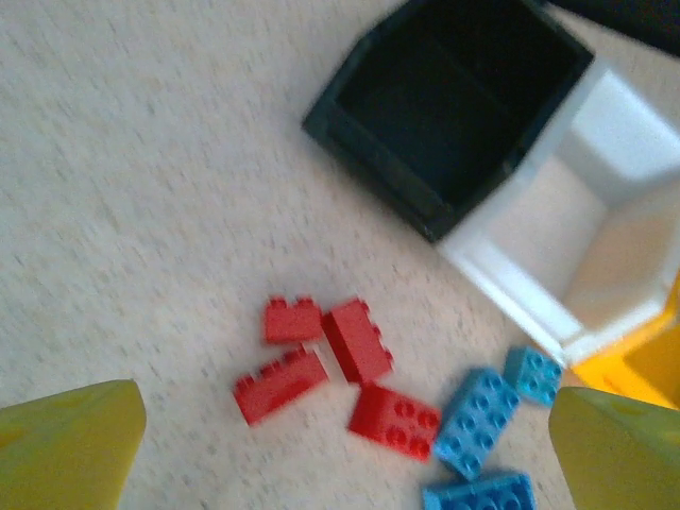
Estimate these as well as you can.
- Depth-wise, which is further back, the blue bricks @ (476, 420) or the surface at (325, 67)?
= surface at (325, 67)
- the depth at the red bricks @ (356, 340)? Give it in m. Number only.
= 0.235
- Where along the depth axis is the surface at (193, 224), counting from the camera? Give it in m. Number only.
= 0.258
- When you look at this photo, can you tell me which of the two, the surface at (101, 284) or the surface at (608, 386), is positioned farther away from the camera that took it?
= surface at (608, 386)
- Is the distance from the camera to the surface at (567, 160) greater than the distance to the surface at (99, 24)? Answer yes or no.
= Yes
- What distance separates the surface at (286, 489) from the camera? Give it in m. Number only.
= 0.231
